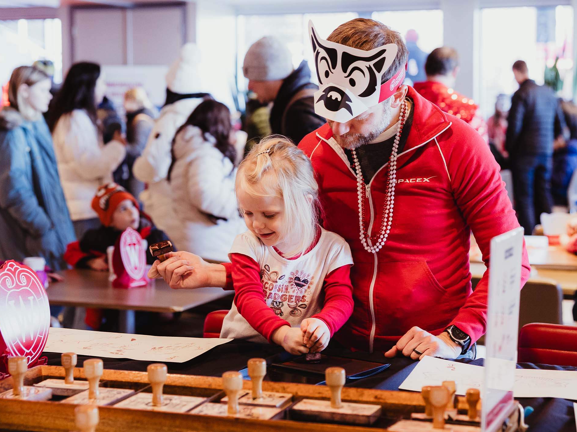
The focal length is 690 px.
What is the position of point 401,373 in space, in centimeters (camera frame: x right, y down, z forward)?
(23, 32, 138)

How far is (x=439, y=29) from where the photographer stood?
10.4 meters

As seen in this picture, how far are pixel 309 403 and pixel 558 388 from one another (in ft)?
1.69

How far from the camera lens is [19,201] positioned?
3.96m

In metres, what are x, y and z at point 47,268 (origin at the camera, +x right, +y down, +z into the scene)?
(-1.20, 0.26, 3.40)

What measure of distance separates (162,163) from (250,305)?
2.58 m

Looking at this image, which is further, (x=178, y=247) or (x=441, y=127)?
(x=178, y=247)

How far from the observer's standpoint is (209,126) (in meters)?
3.69

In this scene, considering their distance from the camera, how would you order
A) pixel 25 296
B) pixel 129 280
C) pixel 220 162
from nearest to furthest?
pixel 25 296, pixel 129 280, pixel 220 162

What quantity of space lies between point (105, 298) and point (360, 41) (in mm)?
1771

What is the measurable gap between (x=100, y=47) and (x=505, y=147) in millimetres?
6652

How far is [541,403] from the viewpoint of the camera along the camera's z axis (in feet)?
4.01

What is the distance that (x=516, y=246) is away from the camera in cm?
107

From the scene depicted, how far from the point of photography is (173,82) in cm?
408

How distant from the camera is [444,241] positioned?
5.60 ft

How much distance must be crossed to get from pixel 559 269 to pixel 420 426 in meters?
2.57

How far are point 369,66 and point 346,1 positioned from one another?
9.56 meters

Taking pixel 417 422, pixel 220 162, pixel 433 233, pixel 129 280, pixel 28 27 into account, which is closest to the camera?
pixel 417 422

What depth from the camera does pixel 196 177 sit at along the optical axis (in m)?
3.63

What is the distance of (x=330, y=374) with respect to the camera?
108cm

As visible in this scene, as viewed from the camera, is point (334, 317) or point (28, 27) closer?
point (334, 317)

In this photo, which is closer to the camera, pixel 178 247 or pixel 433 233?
pixel 433 233

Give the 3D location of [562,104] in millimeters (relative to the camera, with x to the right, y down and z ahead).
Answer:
(3000, -1226, 7567)
